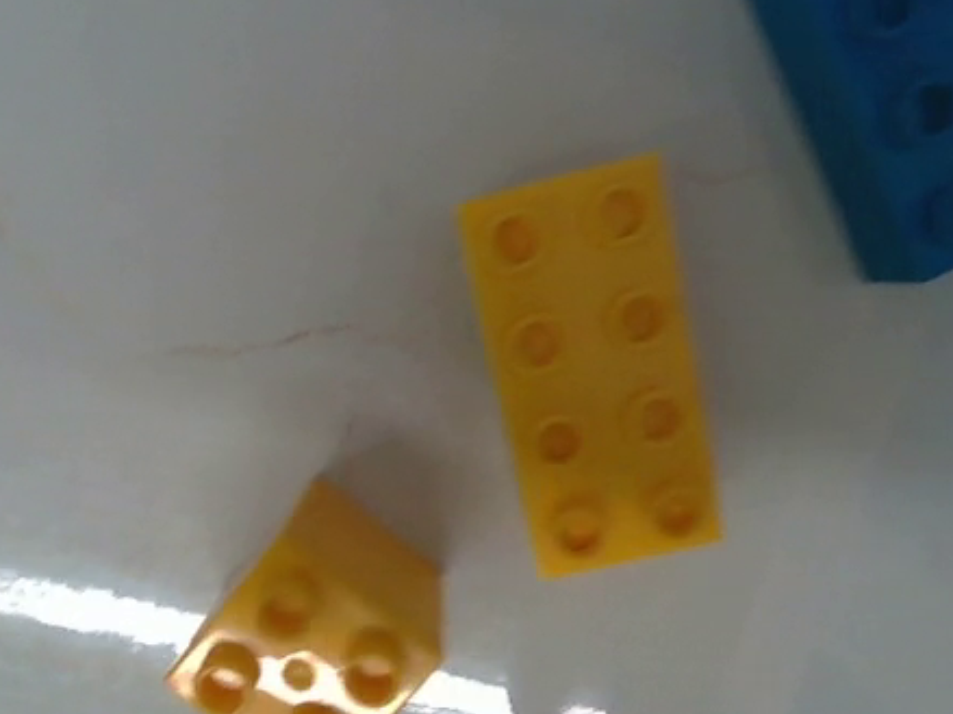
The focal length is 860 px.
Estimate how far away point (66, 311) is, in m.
0.157
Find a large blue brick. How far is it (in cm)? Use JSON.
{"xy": [941, 103], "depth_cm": 12.3}
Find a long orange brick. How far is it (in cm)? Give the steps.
Location: (589, 363)
Edges: (555, 177), (640, 558)
Size in the image = √((640 − 555)² + (558 − 177)²) = 390 px
Physical size ≈ 6.2 cm
Distance from the camera = focal length × physical size ÷ size in the image = 860 × 6.2 ÷ 390 = 13.7 cm
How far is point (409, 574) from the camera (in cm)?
15.1
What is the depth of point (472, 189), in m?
0.148
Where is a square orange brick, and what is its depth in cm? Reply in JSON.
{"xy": [307, 667], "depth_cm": 12.9}
